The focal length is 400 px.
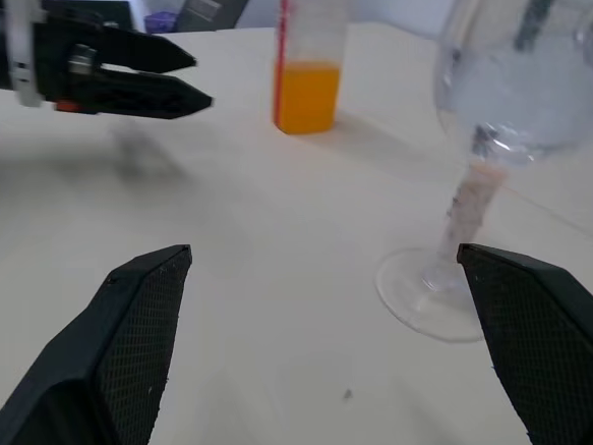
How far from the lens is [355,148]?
1.152 ft

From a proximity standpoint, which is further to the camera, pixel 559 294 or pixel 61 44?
pixel 61 44

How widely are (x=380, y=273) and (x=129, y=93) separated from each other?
0.627 ft

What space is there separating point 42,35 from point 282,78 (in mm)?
178

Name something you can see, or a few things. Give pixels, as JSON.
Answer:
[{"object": "wine glass", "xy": [510, 87]}]

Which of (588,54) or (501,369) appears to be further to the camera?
(588,54)

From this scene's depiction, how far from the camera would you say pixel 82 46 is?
0.24 m

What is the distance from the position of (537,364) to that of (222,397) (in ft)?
0.38

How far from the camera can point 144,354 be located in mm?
71

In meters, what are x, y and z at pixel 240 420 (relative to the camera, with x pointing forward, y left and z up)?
(0.149, 0.021, -0.073)

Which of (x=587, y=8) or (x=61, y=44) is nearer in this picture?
(x=587, y=8)

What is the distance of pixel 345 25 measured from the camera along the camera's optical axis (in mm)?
335

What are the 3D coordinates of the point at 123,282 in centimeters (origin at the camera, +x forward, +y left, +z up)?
(7.3, 3.2, -1.1)

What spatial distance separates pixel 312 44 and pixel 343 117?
8.9cm

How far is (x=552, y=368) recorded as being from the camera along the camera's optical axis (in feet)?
0.23

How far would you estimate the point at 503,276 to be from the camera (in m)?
0.09

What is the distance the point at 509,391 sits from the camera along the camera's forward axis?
0.08 metres

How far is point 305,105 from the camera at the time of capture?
0.36 metres
